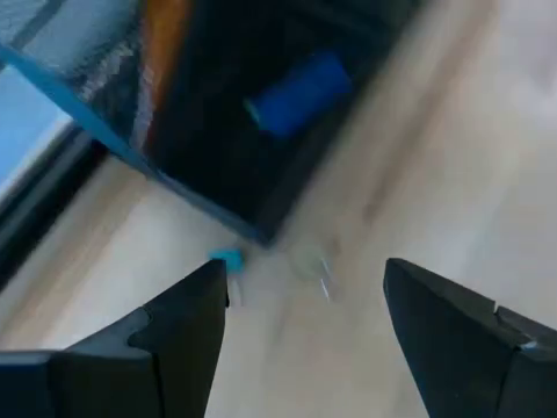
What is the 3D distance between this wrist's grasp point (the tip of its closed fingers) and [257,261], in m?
0.073

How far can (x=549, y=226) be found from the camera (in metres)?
0.167

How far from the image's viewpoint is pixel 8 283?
0.626 ft

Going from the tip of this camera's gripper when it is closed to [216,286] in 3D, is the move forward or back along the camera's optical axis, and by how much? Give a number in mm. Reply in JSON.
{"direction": "back", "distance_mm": 21}

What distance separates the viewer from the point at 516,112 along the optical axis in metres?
0.186

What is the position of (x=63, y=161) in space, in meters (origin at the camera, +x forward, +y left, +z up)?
(0.193, 0.111, 0.024)

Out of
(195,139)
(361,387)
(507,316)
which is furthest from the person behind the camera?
(195,139)

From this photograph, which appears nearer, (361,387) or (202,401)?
(202,401)

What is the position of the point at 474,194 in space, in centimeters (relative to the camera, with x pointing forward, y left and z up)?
(17.6, -9.2, 0.7)

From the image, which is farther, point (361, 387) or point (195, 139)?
point (195, 139)

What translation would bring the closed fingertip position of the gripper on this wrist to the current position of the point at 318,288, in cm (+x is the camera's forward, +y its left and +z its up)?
(6.2, -0.8, -1.6)

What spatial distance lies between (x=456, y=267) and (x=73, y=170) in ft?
0.637

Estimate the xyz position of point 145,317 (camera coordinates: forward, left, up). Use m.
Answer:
(0.068, 0.024, -0.020)

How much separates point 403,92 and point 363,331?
12.3 cm

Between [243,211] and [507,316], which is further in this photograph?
[243,211]

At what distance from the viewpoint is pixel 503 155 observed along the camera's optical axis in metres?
0.180

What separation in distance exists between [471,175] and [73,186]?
203mm

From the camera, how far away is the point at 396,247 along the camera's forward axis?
173mm

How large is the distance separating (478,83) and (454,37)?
0.102ft

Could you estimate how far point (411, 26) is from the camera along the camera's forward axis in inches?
8.25

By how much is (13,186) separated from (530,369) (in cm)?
22.3

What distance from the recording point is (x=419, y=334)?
0.286ft

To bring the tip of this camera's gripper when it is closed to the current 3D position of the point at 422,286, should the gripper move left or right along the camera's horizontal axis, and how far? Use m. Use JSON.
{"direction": "right", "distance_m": 0.023}

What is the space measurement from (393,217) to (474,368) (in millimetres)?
114

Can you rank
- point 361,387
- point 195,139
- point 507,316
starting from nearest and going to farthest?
point 507,316 < point 361,387 < point 195,139

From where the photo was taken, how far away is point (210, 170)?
0.195 meters

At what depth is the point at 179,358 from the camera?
67 millimetres
